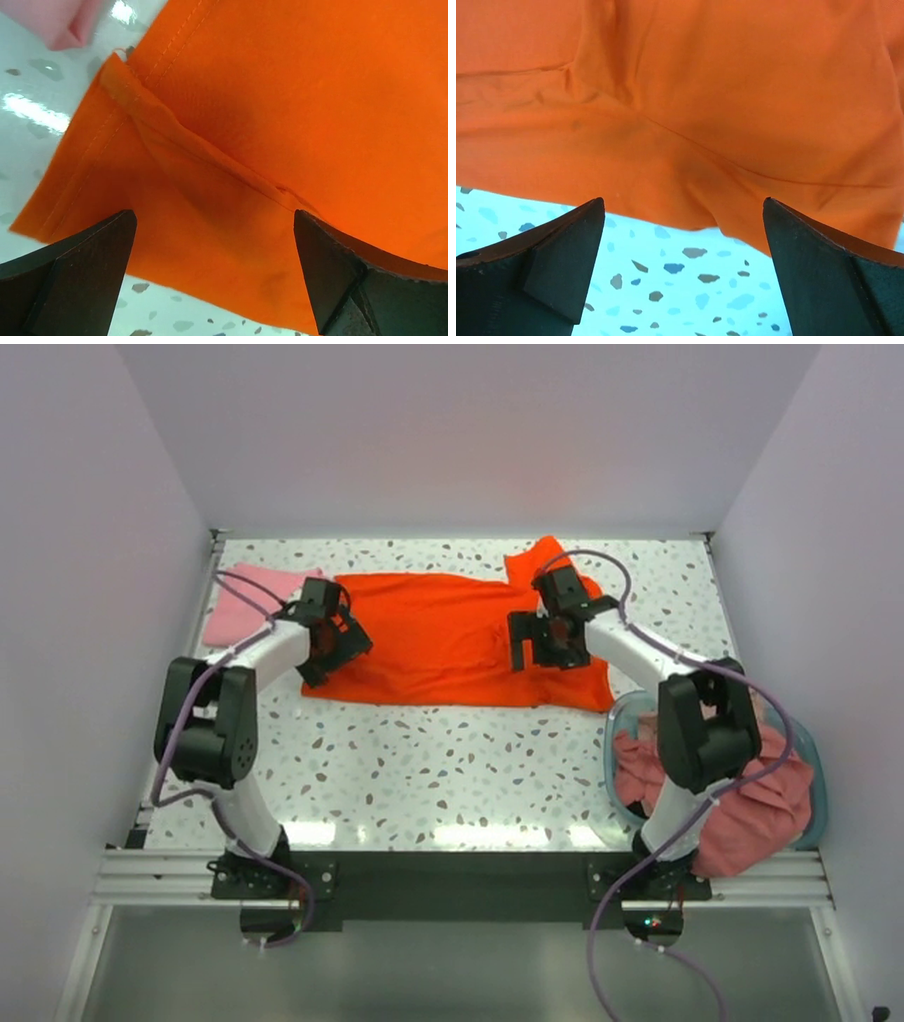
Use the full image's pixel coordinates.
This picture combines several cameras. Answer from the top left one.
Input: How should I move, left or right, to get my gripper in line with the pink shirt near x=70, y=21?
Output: left
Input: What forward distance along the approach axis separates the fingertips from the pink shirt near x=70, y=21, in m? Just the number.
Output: 0.029
